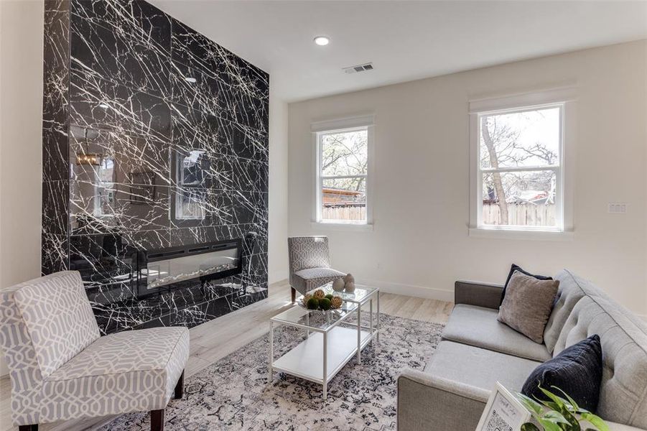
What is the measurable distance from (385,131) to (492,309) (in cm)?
280

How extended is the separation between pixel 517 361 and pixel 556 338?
290 mm

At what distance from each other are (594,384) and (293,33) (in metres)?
3.40

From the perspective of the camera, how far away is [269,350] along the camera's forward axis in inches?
84.2

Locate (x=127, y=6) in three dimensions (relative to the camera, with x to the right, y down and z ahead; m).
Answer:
(-1.62, -1.73, 2.58)

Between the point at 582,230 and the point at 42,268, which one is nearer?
the point at 42,268

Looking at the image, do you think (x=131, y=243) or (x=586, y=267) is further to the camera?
(x=586, y=267)

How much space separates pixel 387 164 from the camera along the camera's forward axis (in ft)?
14.5

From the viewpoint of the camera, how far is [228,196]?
361 cm

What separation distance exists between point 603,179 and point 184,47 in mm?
4520

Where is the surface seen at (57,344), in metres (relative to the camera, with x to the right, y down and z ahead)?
(-1.37, 0.66, 1.60)

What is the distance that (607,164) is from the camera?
3281 millimetres

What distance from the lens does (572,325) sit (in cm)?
161

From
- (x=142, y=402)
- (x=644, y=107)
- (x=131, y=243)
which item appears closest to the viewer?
(x=142, y=402)

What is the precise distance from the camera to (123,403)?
61.9 inches

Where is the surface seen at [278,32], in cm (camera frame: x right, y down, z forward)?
(-45, -183, 312)

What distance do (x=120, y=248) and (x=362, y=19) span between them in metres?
2.93

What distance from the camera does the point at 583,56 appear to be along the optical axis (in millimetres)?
3371

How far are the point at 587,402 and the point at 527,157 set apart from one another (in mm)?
3343

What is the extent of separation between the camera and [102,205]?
96.0 inches

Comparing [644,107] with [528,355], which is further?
[644,107]

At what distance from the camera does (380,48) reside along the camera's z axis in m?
3.40

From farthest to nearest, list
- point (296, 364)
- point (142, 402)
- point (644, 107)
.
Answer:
point (644, 107) > point (296, 364) > point (142, 402)
